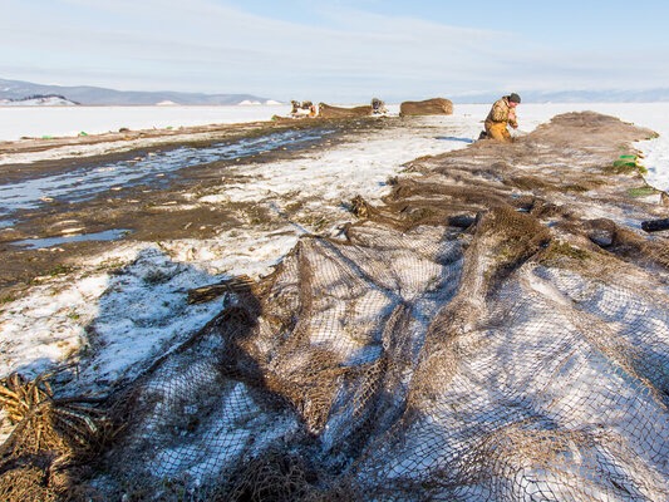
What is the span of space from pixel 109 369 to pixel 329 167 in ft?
24.6

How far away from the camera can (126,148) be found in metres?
14.3

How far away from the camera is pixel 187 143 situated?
1557cm

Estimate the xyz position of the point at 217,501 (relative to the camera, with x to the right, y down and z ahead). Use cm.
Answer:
(-50, 107, 186)

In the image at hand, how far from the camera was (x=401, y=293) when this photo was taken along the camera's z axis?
3542 mm

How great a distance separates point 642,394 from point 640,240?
7.97 ft

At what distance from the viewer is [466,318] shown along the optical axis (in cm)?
299

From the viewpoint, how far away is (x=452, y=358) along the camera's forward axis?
2.64m

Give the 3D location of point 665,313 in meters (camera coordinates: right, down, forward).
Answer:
(2.23, 0.42, 2.99)

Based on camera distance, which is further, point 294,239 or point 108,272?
point 294,239

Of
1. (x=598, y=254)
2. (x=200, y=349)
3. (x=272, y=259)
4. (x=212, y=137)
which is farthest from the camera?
(x=212, y=137)

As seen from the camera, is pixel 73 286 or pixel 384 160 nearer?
pixel 73 286

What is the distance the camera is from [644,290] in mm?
3278

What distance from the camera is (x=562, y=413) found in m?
2.25

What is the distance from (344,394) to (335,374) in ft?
0.49

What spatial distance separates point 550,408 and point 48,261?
5.10 metres

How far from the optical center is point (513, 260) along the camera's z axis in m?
3.96

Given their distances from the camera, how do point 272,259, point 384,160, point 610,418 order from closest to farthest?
point 610,418 < point 272,259 < point 384,160

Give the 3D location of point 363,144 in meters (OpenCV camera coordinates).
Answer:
(0.91, -3.36, 13.88)

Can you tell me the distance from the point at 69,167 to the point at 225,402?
1080 cm

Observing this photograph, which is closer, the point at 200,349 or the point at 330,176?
the point at 200,349

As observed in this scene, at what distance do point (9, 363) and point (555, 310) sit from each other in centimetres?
382

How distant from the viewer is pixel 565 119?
16715 millimetres
